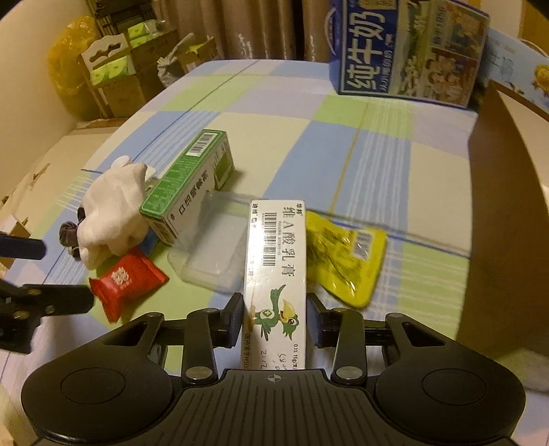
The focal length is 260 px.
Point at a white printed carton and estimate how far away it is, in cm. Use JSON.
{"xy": [275, 287], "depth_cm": 13.7}
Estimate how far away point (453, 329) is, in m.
0.165
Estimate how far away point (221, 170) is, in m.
0.257
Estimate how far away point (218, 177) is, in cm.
25.7
